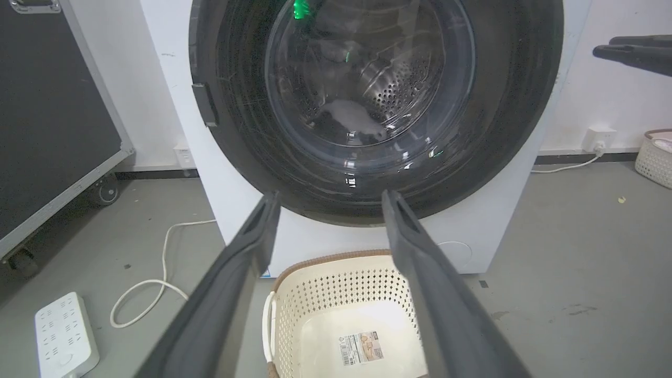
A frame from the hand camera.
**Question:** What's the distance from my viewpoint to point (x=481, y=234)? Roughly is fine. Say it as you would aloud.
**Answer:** fifty-four centimetres

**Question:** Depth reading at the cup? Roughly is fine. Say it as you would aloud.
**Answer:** cup not found

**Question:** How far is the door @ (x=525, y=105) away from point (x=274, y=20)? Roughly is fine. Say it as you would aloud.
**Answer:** thirty-six centimetres

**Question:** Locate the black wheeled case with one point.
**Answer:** (x=52, y=105)

